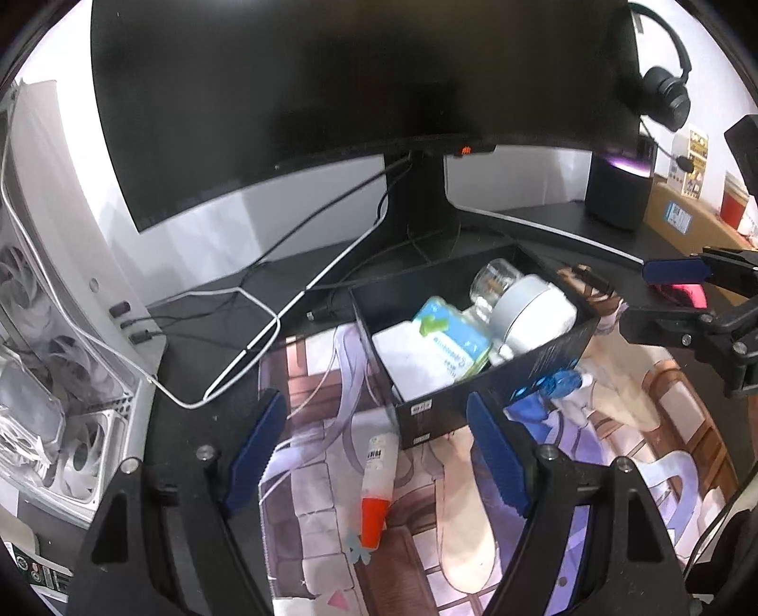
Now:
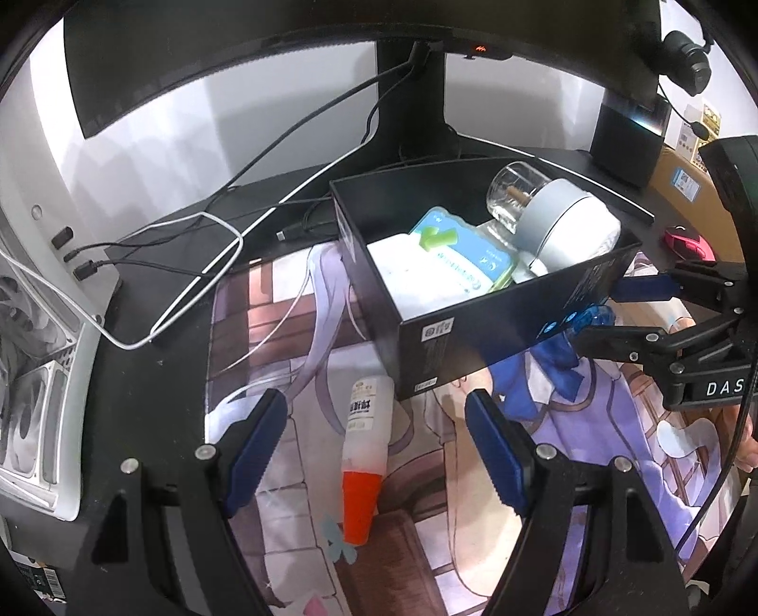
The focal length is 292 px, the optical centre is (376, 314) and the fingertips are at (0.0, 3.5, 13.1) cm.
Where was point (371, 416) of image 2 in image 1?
[382, 461]
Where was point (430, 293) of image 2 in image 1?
[422, 375]
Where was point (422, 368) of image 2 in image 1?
[416, 429]
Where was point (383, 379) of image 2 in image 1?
[391, 435]
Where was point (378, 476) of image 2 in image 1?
[387, 501]
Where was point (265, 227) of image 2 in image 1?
[297, 309]
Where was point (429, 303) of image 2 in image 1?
[421, 383]
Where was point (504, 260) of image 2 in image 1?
[483, 343]
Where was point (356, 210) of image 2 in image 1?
[367, 304]
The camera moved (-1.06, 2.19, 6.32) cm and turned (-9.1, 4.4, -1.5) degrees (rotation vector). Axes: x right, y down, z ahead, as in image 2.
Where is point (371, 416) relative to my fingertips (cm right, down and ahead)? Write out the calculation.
Match in image 1: (382, 461)
Lens distortion: small
Corrected for the turn = (382, 461) rotated by (9.1, -4.4, 1.5) degrees = (357, 407)
Disparity in x = 357 - 371 = -14 px
Pixels from centre = 357 - 376 = -19 px
Depth = (focal length * move right - pixels from centre * move ahead) / disparity = (292 * (-1.06) - (-19) * 6.32) / (-14) = (-309.52 - (-120.08)) / (-14) = -189.44 / (-14) = 13.5 cm
Right of the camera: about -0.3 cm
Down from the camera: about 5.0 cm
Offset = (right, down, depth) - fingertips = (-0.3, 5.0, 13.5) - (0.0, 3.5, 13.1) = (-0.3, 1.5, 0.4) cm
If I closed now, would that point be between the fingertips? maybe
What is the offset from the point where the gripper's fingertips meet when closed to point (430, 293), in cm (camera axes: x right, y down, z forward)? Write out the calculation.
Match in image 1: (422, 375)
Lens distortion: too large to triangulate
Depth: about 15.4 cm
Right of the camera = (x - centre x) * depth / focal length = (430 - 376) * 15.4 / 292 = 2.8 cm
Down from the camera = (y - centre y) * depth / focal length = (293 - 314) * 15.4 / 292 = -1.1 cm
Offset = (right, down, depth) - fingertips = (2.8, -1.1, 15.4) - (0.0, 3.5, 13.1) = (2.8, -4.6, 2.3) cm
If I closed now, would that point be between the fingertips? no
